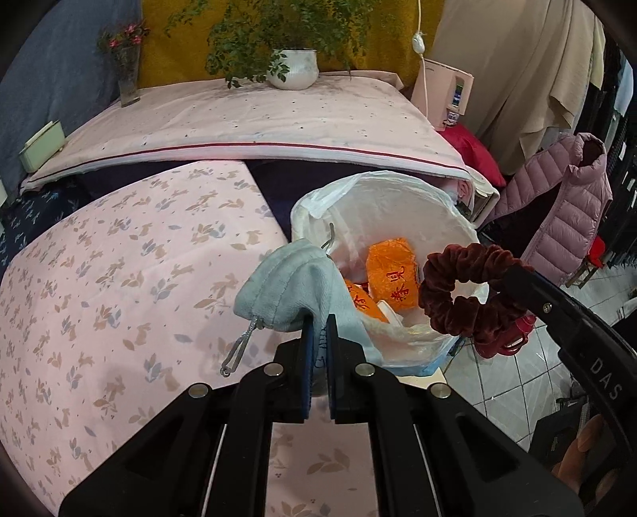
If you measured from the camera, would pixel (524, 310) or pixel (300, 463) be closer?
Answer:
pixel (524, 310)
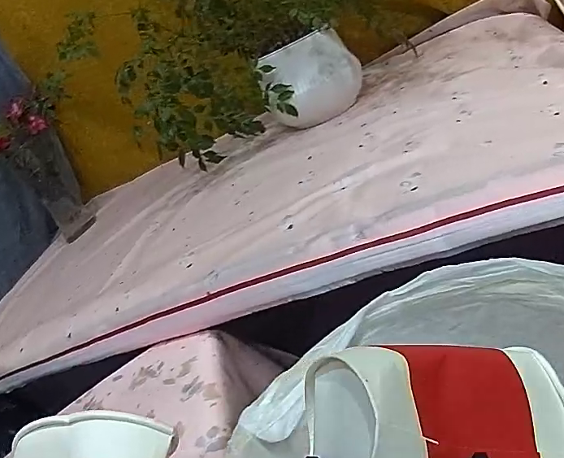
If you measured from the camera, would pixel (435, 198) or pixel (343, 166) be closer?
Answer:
pixel (435, 198)
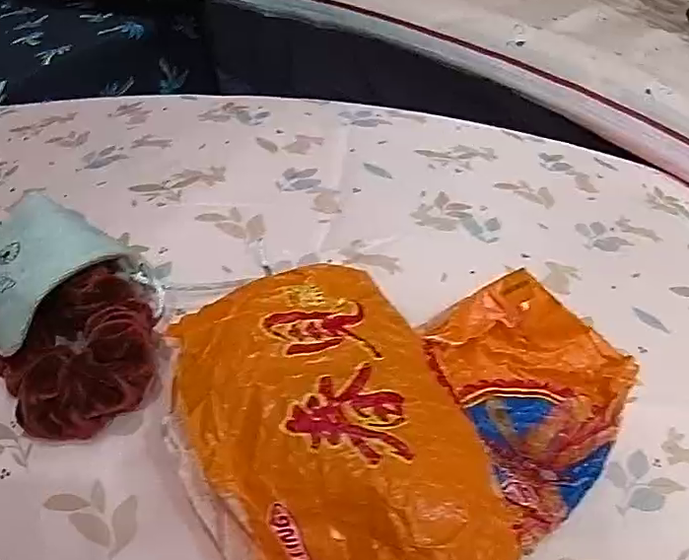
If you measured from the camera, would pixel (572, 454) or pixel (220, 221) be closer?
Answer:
pixel (572, 454)
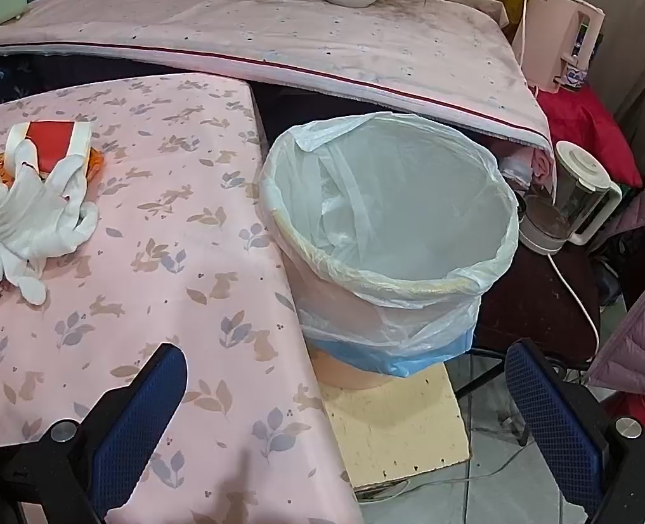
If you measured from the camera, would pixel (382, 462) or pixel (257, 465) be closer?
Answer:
pixel (257, 465)
